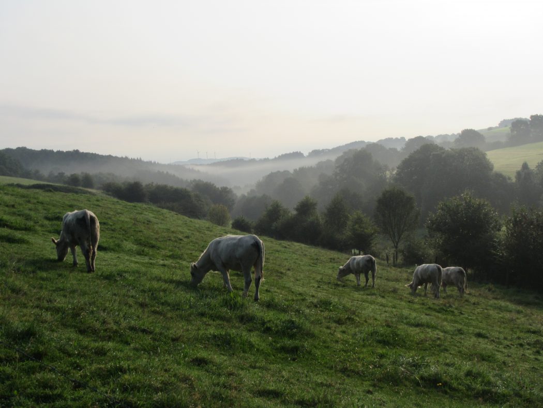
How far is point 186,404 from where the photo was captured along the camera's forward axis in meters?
6.73

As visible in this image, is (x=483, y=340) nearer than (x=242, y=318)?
No

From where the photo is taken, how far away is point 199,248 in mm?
28422

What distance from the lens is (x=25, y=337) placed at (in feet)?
25.3

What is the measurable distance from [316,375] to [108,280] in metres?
8.21

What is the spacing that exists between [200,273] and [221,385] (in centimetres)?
876

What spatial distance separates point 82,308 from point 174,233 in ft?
74.0

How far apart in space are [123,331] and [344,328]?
300 inches

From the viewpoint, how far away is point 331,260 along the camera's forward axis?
38656 millimetres

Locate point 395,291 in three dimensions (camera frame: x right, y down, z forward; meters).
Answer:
(8.19, 5.76, 25.59)

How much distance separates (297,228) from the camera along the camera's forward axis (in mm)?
70062

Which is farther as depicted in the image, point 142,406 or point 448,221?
point 448,221

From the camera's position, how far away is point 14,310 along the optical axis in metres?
8.93

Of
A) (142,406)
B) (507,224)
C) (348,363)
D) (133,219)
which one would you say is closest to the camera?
(142,406)

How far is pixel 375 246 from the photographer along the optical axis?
58625 millimetres

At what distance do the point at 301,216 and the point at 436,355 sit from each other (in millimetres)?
60299

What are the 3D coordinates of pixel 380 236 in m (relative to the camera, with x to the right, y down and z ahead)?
(20.52, 6.19, 73.00)

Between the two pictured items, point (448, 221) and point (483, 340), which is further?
point (448, 221)

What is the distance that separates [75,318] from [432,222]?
47.5 metres

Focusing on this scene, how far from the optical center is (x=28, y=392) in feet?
20.4

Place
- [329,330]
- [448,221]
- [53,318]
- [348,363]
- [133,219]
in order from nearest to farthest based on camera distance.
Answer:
1. [53,318]
2. [348,363]
3. [329,330]
4. [133,219]
5. [448,221]

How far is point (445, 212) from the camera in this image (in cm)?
4875

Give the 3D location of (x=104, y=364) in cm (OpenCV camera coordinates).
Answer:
(-321, 310, 746)
